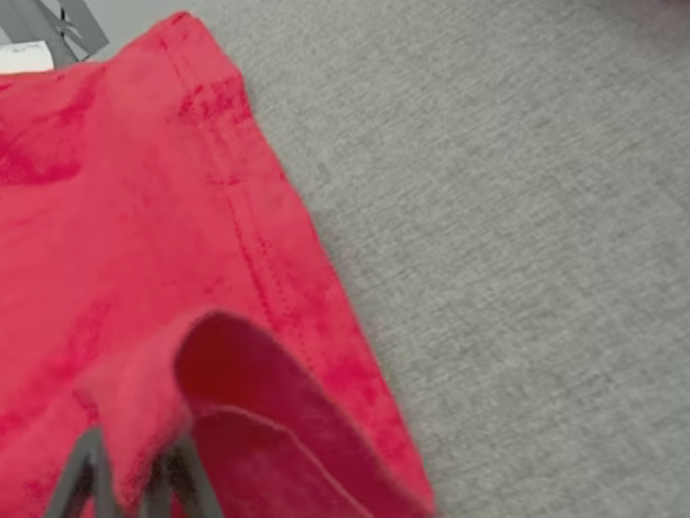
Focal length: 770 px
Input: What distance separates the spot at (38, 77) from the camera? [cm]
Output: About 28.8 centimetres.
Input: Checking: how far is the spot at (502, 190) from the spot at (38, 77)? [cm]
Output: Best guess: 18.9 centimetres.
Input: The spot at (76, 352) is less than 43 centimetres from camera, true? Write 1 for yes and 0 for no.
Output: 1
